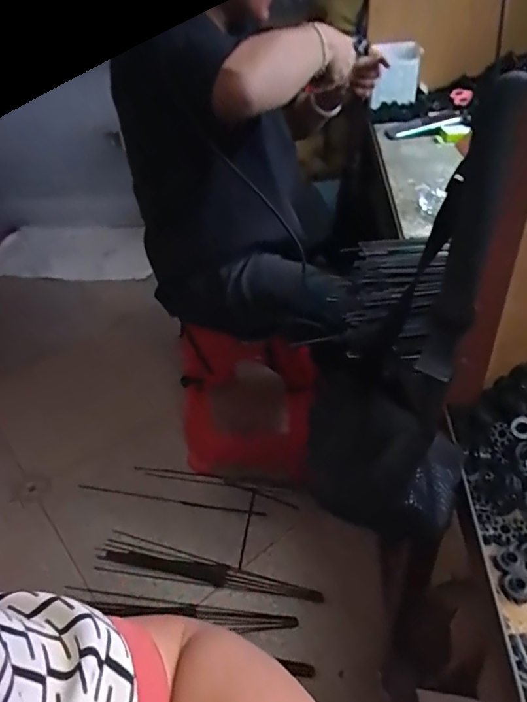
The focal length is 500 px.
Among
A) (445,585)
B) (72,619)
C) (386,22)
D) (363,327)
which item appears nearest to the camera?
(72,619)

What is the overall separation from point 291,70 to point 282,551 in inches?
41.38

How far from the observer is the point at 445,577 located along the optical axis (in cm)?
108.9

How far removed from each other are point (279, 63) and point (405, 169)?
43.4 cm

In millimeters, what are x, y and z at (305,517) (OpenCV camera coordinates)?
(106, 424, 1278)

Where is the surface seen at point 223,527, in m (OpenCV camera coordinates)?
(-0.107, 0.478, 1.358)

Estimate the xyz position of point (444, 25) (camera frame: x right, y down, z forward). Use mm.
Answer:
(481, -866, 1334)

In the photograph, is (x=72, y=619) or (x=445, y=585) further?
(x=445, y=585)

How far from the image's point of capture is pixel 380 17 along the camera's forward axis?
4.325 feet

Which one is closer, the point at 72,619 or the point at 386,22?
the point at 72,619

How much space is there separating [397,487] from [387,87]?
4.273 ft

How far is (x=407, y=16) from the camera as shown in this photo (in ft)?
4.316

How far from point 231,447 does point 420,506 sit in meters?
1.126

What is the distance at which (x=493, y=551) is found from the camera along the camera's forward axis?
382 mm

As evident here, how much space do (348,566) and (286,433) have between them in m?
0.372

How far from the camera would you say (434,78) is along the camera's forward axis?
1.400 meters

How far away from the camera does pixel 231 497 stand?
140.1 cm

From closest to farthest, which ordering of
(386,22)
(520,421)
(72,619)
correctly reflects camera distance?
(72,619)
(520,421)
(386,22)

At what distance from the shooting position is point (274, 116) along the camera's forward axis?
907mm

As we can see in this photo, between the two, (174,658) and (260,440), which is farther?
(260,440)

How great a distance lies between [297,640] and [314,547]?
0.701 ft

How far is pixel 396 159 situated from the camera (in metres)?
1.058

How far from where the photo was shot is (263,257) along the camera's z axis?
3.332 ft
